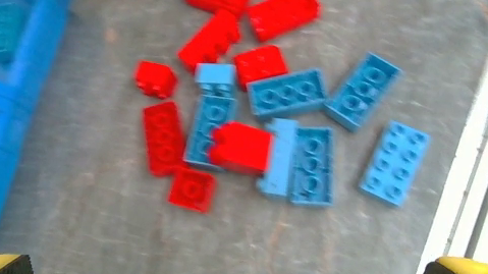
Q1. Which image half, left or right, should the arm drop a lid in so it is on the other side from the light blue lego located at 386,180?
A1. left

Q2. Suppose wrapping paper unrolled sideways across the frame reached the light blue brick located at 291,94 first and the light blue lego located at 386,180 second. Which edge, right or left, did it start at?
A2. left

